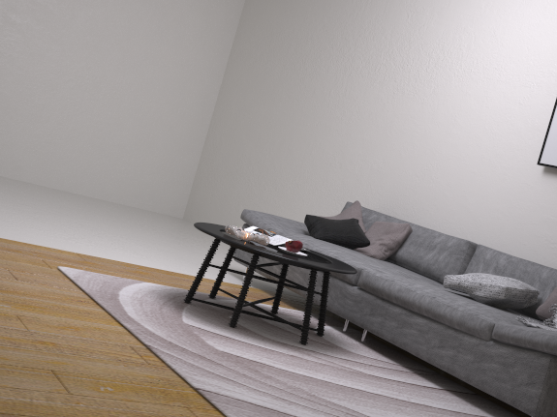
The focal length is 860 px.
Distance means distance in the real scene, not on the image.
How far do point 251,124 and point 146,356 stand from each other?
5.72 m

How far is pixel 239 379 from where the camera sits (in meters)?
3.46

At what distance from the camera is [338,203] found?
7420mm

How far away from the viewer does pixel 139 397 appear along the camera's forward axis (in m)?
2.90

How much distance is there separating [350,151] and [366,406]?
4.03 metres

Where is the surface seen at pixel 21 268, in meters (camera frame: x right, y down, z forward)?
(-1.33, 0.31, 4.40)

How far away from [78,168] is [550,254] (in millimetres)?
5293

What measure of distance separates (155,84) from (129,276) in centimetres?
461

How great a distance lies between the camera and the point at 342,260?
5.34m

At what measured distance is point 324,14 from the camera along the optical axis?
8230 mm

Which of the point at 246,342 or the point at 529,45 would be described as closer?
the point at 246,342

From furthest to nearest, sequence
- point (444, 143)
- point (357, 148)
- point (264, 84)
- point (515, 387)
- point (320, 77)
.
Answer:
point (264, 84), point (320, 77), point (357, 148), point (444, 143), point (515, 387)

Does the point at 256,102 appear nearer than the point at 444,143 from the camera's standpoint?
No

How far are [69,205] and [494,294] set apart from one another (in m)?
4.42

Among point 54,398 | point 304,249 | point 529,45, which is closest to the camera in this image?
point 54,398

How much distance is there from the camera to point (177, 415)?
283cm

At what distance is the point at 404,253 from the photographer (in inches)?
236

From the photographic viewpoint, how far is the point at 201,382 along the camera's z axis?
3.26 meters

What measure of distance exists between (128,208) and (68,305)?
5313 mm

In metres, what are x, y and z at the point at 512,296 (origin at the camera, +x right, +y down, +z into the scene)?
(1.27, 0.48, 4.76)

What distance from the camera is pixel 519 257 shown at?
5.68m

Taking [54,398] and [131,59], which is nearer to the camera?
[54,398]

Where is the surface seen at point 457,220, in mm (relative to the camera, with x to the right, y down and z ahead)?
(1278, 80, 6213)
